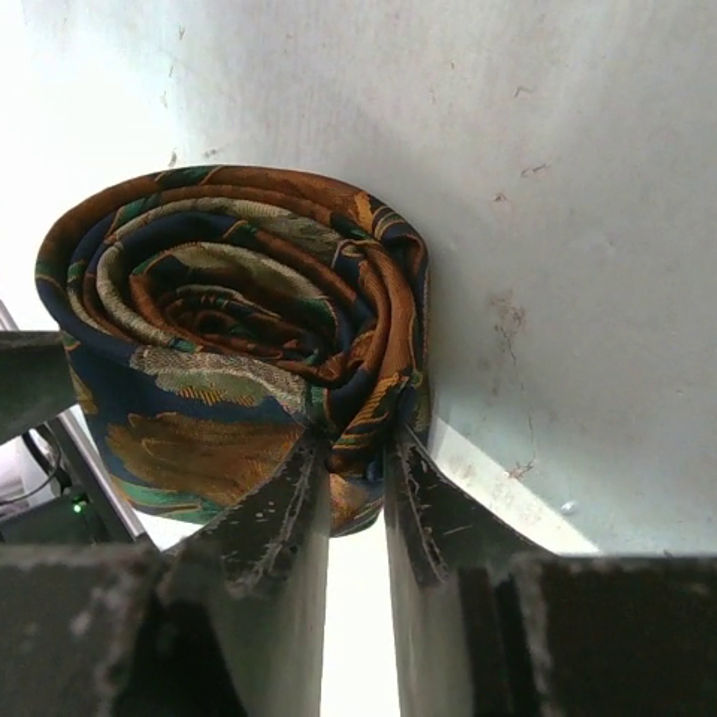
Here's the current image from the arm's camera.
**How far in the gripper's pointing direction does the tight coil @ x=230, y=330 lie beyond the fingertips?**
0.019 m

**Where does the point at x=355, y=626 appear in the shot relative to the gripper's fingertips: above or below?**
Below

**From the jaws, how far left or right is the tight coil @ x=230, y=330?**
Left: 0.029 m

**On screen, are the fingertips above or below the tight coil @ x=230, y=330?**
Below

